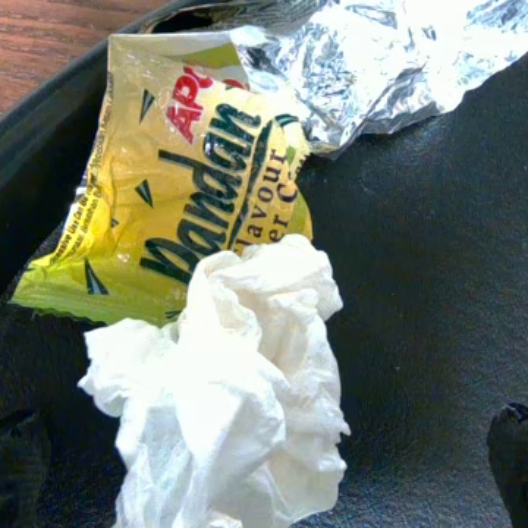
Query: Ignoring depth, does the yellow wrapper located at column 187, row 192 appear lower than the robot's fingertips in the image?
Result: No.
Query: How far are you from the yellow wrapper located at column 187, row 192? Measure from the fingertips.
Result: It's 2.0 in.
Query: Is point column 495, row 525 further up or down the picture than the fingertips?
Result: Point column 495, row 525 is further down in the picture.
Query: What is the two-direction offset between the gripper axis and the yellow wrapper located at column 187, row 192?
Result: It's 0.6 in left and 1.8 in up in the gripper's frame.
